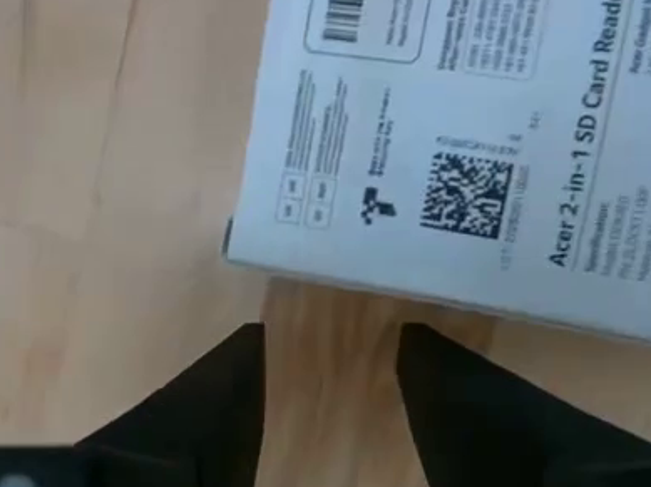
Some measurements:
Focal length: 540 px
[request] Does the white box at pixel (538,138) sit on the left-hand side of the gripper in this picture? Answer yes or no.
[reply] No
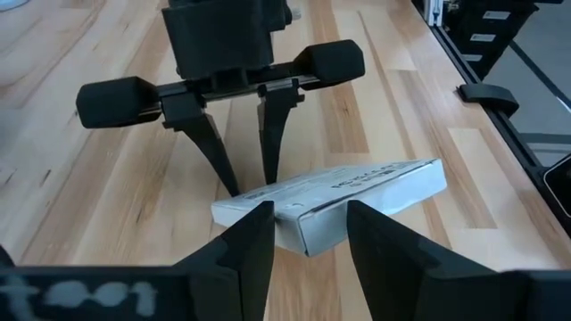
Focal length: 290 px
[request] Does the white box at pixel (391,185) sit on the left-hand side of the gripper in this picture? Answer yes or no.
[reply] No
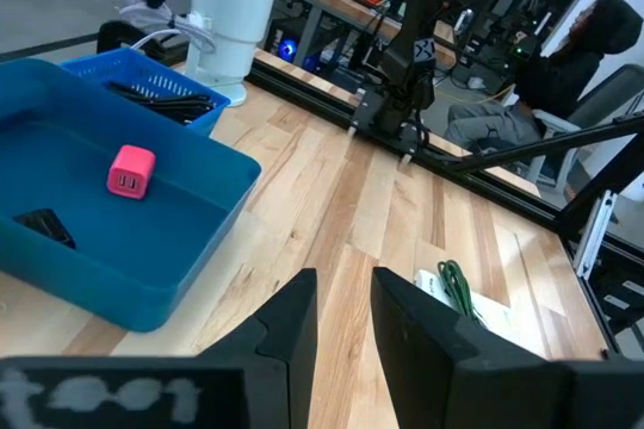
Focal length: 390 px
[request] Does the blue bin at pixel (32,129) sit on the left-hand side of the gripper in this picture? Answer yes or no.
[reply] Yes
